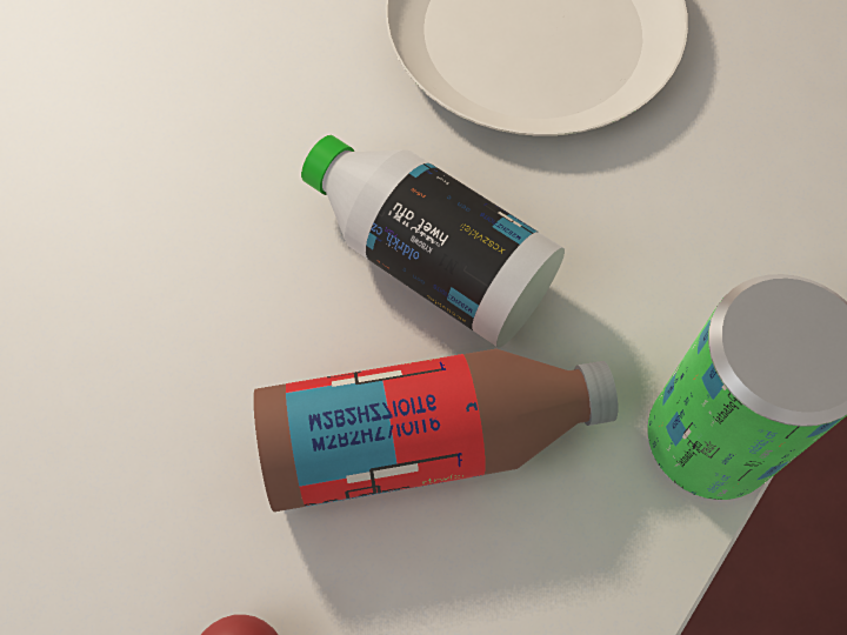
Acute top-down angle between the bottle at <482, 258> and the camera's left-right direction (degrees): 37
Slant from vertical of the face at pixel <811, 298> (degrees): 90
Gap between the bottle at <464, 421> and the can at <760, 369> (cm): 2
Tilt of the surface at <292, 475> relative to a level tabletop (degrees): 46
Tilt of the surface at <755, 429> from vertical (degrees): 0
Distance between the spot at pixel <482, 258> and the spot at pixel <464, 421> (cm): 8
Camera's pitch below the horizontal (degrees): 65
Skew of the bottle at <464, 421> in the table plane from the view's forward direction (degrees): 79
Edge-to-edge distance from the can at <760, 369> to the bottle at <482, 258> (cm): 8
